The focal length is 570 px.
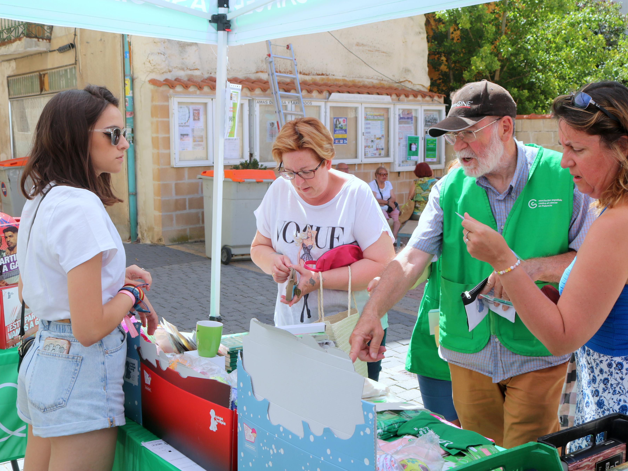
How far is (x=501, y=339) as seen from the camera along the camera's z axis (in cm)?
210

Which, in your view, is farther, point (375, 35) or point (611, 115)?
point (375, 35)

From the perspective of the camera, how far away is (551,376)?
2129 mm

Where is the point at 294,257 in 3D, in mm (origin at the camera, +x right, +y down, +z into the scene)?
(-89, 103, 2680)

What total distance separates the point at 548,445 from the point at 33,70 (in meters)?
13.0

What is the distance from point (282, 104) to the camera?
10648 mm

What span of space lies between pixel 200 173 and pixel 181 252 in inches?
53.4

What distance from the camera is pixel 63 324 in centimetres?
174

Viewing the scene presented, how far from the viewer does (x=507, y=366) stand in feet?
6.99

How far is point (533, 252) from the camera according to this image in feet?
6.81

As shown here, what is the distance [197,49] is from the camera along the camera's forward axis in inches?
381

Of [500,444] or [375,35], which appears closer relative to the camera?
[500,444]

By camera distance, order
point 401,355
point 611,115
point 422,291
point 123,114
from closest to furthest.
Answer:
point 611,115 → point 401,355 → point 422,291 → point 123,114

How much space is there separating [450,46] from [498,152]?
1390 cm

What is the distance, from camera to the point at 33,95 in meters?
12.0

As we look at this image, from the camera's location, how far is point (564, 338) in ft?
5.05

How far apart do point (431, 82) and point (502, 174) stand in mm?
14670

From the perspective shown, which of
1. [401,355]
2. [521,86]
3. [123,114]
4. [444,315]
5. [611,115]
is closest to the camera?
[611,115]

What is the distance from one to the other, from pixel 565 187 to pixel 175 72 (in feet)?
27.9

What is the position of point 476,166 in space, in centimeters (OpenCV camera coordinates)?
(61, -26, 213)

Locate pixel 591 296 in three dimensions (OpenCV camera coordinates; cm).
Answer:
(74, 16, 151)

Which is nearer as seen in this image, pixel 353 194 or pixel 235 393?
pixel 235 393

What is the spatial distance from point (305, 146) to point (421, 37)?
460 inches
